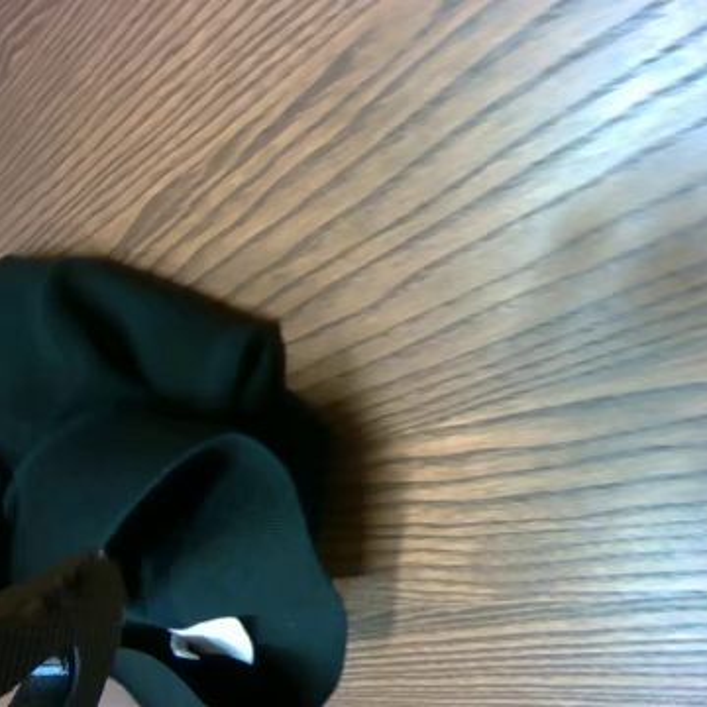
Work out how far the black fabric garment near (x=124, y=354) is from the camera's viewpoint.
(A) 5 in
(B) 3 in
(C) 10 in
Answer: (C) 10 in
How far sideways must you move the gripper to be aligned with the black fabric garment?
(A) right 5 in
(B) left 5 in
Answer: (B) left 5 in
